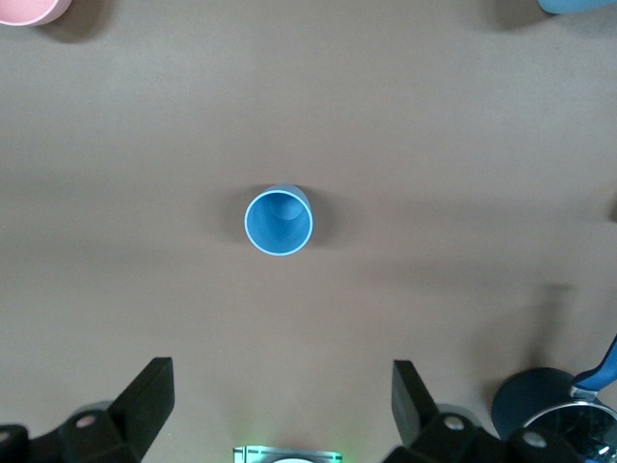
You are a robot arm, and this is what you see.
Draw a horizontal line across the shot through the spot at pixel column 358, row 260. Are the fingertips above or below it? below
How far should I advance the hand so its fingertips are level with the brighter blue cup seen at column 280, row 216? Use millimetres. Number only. 373
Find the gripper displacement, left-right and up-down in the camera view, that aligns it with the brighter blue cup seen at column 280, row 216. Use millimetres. 29 left / 40 up
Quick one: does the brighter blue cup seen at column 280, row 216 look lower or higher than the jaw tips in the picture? higher
